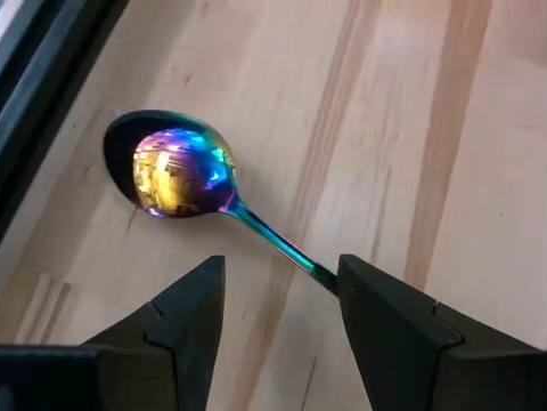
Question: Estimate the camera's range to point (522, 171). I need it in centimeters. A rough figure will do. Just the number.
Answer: 13

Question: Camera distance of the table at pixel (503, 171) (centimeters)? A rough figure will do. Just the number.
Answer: 13

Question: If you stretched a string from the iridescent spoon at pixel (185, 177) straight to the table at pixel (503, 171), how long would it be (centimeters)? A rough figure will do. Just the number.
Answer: 11

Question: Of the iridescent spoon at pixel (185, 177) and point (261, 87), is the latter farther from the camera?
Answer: Yes.

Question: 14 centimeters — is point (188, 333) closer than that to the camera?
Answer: Yes.

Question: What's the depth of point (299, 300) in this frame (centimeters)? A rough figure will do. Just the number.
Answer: 12

